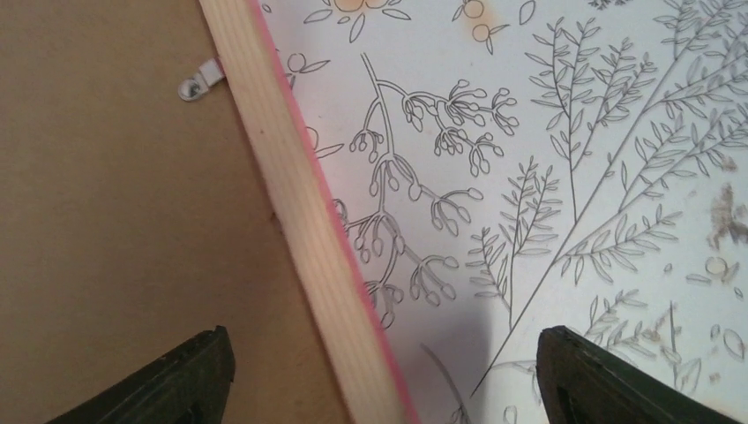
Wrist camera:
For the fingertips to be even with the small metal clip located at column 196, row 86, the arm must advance 5.8 cm.
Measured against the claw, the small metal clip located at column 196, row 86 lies left.
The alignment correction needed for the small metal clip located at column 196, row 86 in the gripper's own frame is 6.2 cm to the left and 5.6 cm up.
